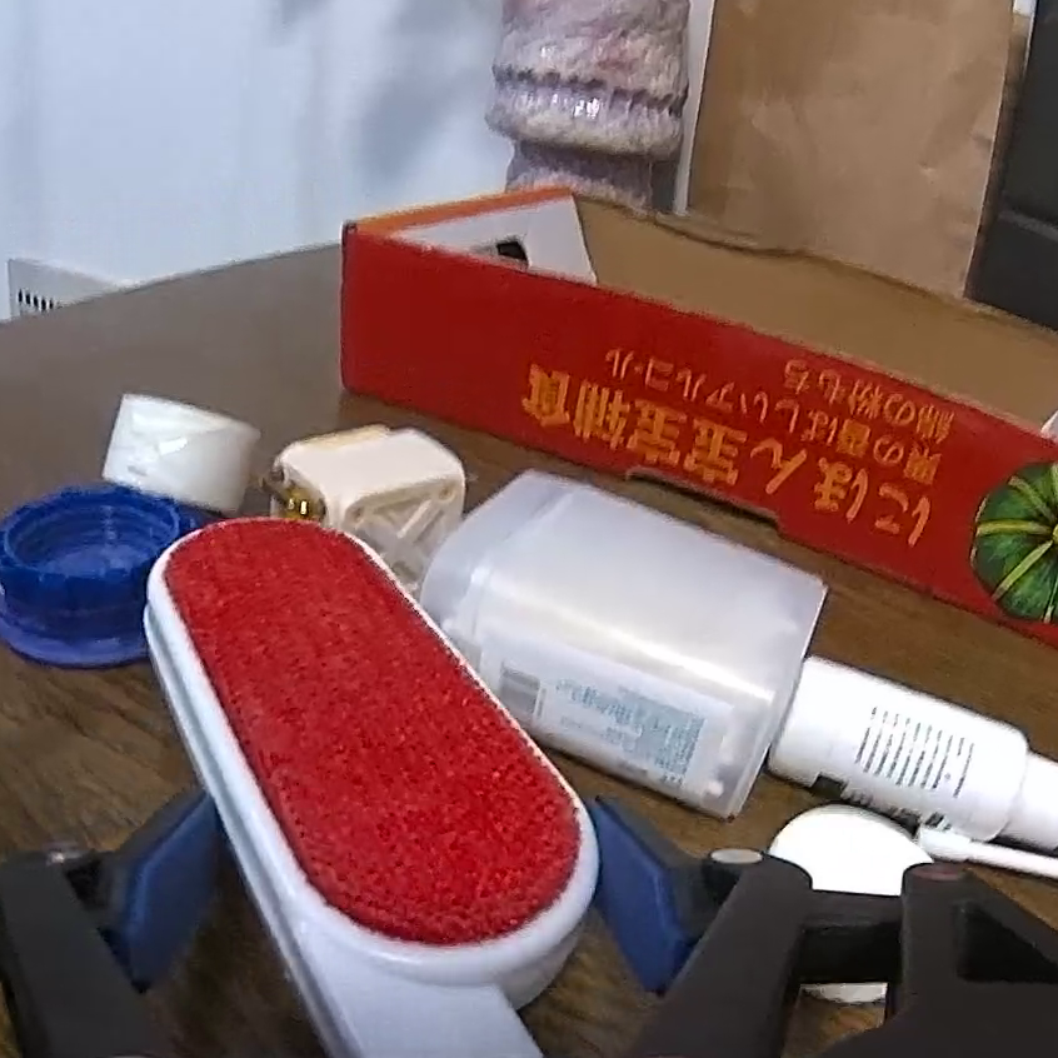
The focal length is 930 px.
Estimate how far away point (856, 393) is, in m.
0.27
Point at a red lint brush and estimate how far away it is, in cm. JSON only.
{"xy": [417, 858], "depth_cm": 12.2}
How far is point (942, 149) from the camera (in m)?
0.43
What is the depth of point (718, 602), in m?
0.20
